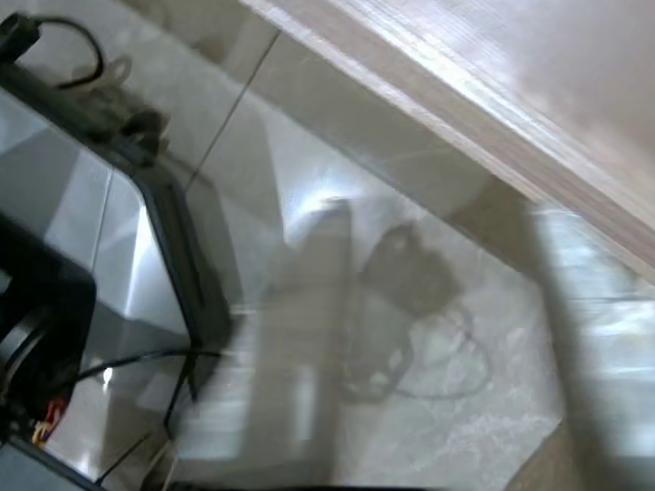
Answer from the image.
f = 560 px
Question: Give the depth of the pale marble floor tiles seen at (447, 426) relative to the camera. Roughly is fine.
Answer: 74 cm.

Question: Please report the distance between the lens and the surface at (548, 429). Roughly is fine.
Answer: 72 cm.

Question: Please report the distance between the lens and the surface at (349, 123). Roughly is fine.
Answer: 66 cm.

